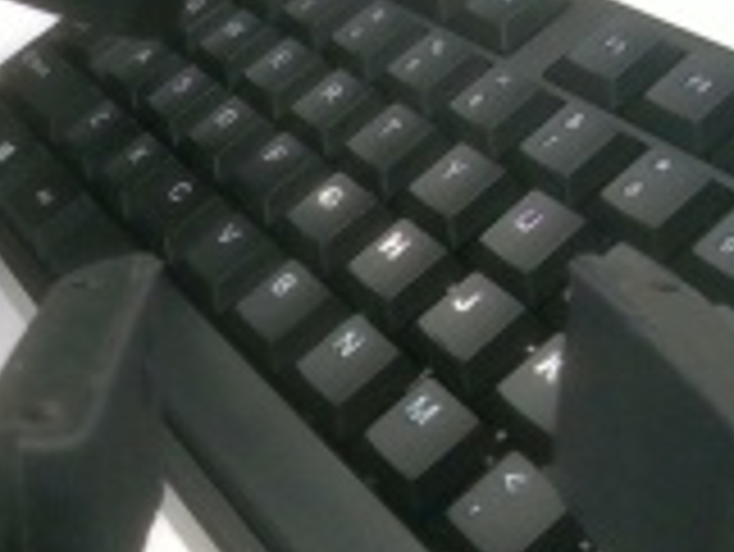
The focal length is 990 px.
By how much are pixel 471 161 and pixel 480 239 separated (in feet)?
0.060

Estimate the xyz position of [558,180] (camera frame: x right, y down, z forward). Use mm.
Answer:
(33, -17, 178)

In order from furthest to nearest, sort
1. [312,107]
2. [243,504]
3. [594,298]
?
[312,107] → [243,504] → [594,298]

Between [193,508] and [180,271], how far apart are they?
0.167ft

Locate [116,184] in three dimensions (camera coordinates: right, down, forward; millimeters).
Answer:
(-54, -20, 209)

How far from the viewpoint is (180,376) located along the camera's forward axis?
0.175 m

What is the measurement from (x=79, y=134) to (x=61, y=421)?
164 millimetres

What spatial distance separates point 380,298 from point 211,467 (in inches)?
1.59

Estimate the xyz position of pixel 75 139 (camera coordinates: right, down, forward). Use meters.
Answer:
(-0.067, -0.032, 0.223)

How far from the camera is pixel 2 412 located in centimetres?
7.4

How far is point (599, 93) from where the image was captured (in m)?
0.189

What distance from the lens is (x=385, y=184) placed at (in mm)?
190

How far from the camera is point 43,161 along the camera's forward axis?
223mm

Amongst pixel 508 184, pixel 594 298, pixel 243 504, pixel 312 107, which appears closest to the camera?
pixel 594 298

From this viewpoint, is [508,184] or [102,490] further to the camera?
[508,184]

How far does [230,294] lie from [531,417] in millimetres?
63

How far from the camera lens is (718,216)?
169 millimetres

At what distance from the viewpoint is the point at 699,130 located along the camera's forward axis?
176 millimetres

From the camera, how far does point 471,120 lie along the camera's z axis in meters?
0.190

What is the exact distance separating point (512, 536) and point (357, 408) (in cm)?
3.4

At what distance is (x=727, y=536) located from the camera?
74 mm

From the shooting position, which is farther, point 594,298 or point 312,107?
point 312,107

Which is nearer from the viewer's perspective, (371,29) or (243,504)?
(243,504)
